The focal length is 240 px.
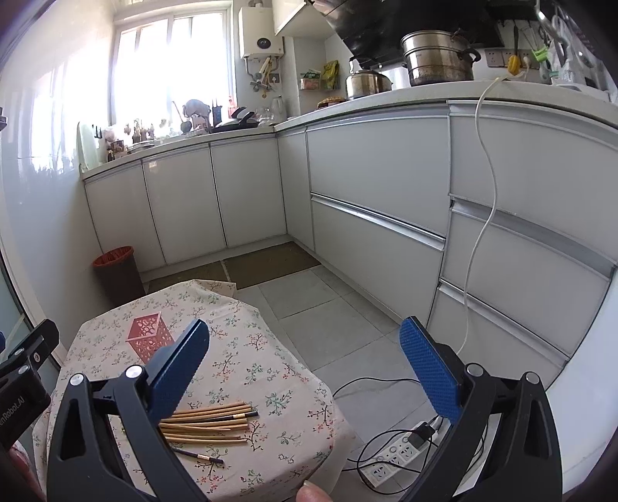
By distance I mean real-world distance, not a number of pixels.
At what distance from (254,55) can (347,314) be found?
1924 millimetres

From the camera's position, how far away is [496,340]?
0.401 metres

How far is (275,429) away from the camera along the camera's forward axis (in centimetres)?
29.3

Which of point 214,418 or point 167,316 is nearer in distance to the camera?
point 214,418

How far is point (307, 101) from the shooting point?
1.466m

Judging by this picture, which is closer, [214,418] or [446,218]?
[214,418]

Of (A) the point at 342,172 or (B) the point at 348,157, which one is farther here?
(A) the point at 342,172

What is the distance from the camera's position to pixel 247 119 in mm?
1235

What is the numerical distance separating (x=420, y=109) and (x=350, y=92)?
0.621m

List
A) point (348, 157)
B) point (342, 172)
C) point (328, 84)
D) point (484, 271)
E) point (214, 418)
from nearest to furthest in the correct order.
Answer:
1. point (214, 418)
2. point (484, 271)
3. point (348, 157)
4. point (342, 172)
5. point (328, 84)

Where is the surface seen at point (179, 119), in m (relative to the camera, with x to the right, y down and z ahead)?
(-0.994, -1.073, 1.462)

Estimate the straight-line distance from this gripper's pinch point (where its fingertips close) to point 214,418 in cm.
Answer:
32.8

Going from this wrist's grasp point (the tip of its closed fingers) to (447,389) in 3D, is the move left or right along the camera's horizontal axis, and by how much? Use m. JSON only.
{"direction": "right", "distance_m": 0.048}

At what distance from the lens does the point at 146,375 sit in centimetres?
6.3

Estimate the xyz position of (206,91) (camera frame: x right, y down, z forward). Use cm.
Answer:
(-80.6, -133.5, 147.9)

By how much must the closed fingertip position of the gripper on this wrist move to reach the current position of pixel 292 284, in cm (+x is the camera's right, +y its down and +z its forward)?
(-6.2, 10.5, 103.1)

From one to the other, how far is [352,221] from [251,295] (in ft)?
1.911

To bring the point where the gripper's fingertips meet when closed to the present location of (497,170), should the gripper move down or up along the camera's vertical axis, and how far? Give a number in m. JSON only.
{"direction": "up", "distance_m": 0.197}

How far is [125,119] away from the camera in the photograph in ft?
4.111

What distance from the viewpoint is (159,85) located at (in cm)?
127.9

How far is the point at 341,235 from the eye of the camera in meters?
0.959

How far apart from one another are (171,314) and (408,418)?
70.7cm

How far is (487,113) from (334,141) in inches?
23.32

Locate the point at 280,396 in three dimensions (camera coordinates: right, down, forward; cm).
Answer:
(-4.2, 23.9, 35.1)

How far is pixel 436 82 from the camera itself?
52.6 centimetres

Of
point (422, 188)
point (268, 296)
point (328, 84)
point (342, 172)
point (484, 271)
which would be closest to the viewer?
point (484, 271)

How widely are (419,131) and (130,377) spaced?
637 millimetres
